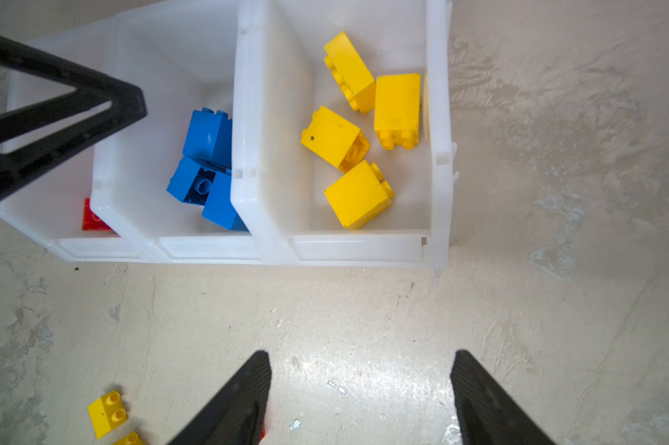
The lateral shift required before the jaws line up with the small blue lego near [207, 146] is 0.128m to the left.
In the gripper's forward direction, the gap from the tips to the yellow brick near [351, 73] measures 0.162m.
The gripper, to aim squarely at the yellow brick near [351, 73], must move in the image up.
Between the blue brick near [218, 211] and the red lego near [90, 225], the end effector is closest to the blue brick.
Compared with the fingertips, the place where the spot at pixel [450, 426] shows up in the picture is lower.
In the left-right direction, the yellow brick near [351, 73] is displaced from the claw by 0.005m to the left.
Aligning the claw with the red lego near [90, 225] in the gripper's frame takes 0.272m to the left and 0.038m down.
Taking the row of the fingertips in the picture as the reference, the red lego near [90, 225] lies above it.
